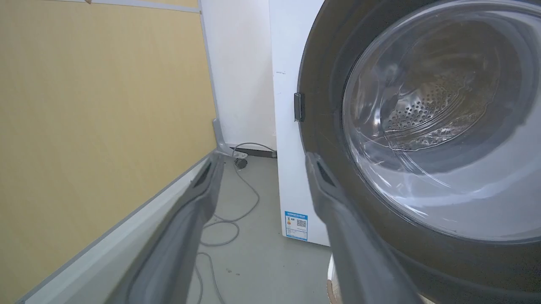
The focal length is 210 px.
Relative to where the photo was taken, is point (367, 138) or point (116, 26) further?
point (116, 26)

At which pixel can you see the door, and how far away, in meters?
(422, 127), 0.436 meters

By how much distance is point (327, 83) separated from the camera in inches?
15.77

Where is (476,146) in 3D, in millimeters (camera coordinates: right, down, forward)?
(411, 0, 393)

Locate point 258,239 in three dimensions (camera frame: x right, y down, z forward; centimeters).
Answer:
(-3.8, 32.5, 71.8)

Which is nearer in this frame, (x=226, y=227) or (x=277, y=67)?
(x=277, y=67)

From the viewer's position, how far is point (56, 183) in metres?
0.549

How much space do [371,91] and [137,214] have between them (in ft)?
2.974

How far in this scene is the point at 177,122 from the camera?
3.044 ft

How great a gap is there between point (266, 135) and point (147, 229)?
710mm

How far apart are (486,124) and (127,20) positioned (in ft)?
3.307

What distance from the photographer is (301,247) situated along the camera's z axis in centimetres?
67.3

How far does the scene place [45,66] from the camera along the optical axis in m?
0.492

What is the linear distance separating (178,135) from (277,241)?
0.628 metres

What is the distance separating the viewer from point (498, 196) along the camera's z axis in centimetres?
40.1

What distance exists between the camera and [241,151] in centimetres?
127.8

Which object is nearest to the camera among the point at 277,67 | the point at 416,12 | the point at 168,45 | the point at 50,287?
the point at 416,12

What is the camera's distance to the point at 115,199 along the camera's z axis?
71.3 centimetres
